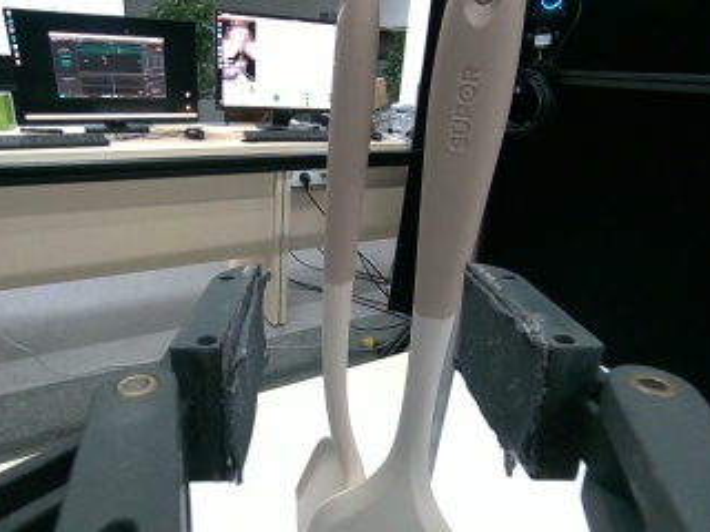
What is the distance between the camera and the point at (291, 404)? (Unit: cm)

55.2 centimetres.

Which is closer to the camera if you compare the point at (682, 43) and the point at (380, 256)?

The point at (682, 43).

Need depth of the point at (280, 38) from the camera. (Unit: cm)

181.1 centimetres.

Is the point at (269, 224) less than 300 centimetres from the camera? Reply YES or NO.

YES.

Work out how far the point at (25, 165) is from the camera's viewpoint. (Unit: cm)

88.9 centimetres.

